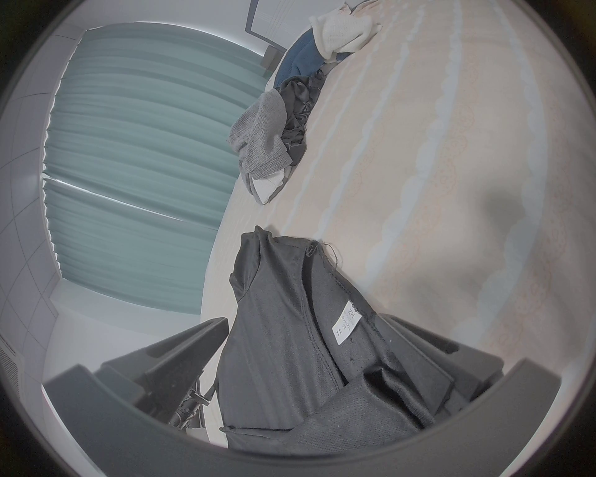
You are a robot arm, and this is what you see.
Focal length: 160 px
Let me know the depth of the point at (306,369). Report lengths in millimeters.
approximately 133 millimeters
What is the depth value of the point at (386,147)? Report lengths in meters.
approximately 0.126 meters
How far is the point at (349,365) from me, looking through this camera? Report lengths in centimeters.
approximately 10.3 centimeters
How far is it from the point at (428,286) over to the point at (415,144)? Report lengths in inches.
approximately 4.3 inches
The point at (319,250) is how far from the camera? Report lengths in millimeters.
approximately 165 millimeters
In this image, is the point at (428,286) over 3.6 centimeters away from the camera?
yes
